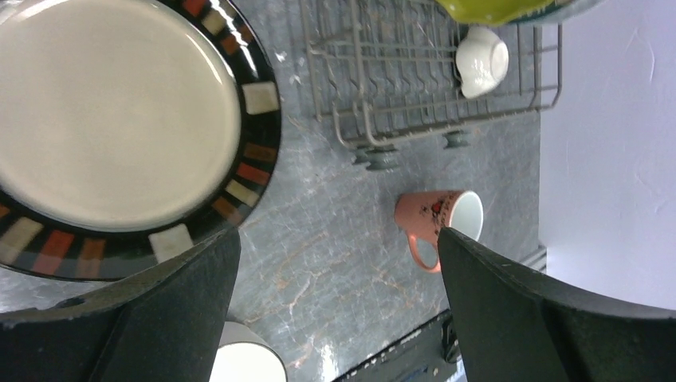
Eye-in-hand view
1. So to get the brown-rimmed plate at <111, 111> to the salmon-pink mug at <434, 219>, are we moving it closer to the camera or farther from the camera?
Farther.
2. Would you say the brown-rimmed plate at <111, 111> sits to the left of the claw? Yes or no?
Yes.
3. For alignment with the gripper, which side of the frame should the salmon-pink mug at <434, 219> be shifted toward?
Left.
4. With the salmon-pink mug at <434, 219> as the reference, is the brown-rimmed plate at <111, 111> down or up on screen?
Up.
